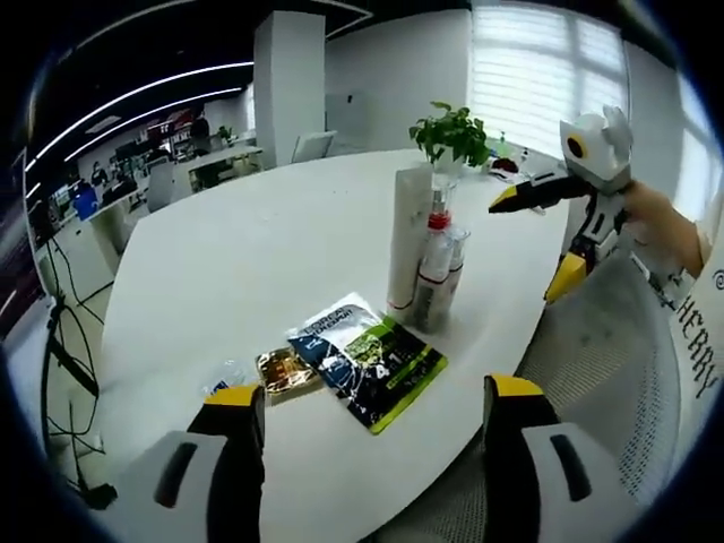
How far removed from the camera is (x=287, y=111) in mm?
2215

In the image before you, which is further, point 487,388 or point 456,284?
point 456,284

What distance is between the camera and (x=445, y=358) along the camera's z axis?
0.817 feet

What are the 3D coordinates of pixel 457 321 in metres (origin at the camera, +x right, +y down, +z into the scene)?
(0.119, 0.066, 0.296)

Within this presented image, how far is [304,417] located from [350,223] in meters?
0.407

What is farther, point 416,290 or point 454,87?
point 454,87

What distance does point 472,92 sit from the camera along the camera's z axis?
1.787 metres

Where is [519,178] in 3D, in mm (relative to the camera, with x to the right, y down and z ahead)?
(878, -538, 1102)

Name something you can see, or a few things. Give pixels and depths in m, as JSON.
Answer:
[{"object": "tall white tube", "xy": [407, 235], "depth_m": 0.216}]

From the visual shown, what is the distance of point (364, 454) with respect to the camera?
0.167m

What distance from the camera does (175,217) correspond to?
60.0 centimetres

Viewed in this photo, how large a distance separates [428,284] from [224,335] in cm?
25.9

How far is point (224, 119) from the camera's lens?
3.972 metres

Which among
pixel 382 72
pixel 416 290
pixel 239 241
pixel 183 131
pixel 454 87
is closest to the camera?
pixel 416 290

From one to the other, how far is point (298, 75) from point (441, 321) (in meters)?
3.028

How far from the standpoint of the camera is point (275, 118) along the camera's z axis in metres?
2.164

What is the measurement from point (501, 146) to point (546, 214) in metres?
1.009

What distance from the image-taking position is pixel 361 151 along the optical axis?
308.6 cm
